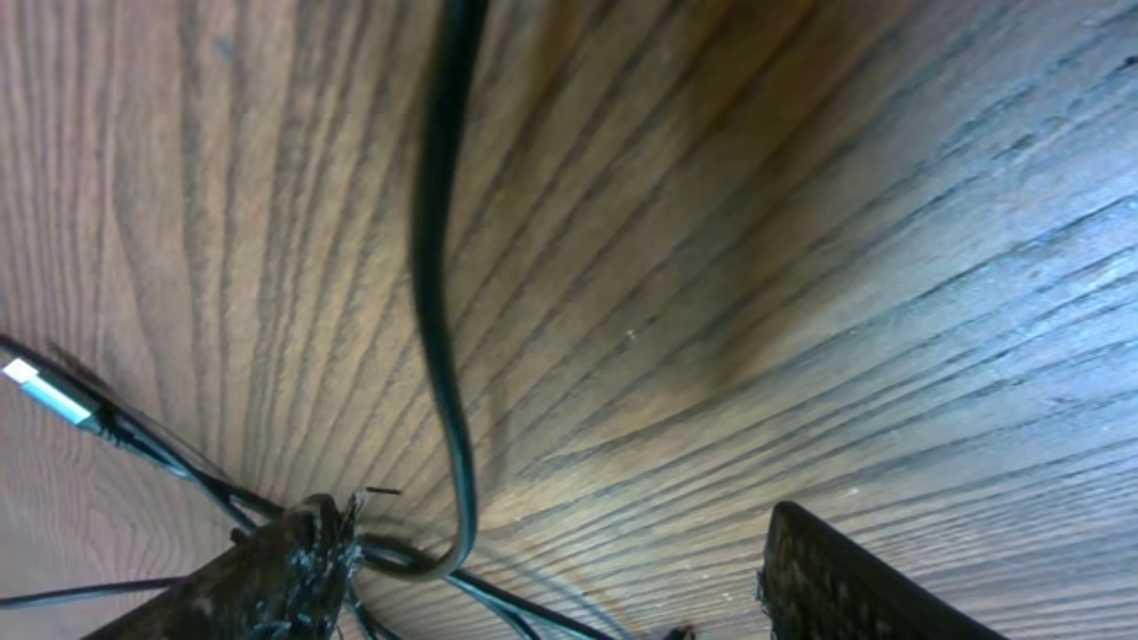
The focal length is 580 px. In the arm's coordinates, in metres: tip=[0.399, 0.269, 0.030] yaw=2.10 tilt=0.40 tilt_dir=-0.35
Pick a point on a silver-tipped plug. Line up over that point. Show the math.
Silver-tipped plug: at (36, 383)
Going straight down, the gripper lands at: (615, 384)
Error right in the image ~ -0.194 m
Error up in the image ~ -0.050 m
Image right, in the arm's axes = (cos(yaw), sin(yaw)) = (cos(2.10), sin(2.10)) = (-0.505, 0.863)
Image up, in the arm's axes = (-sin(yaw), cos(yaw)) = (-0.863, -0.505)
Move = error right * image right + error up * image up = -0.194 * (-0.505, 0.863) + (-0.050) * (-0.863, -0.505) = (0.141, -0.142) m
New position = tip + move = (0.399, 0.269) + (0.141, -0.142) = (0.540, 0.127) m
Length of the move = sqrt(0.141**2 + (-0.142)**2) = 0.200 m
Lined up before the move (within 0.02 m)? 0.200 >= 0.02, so no
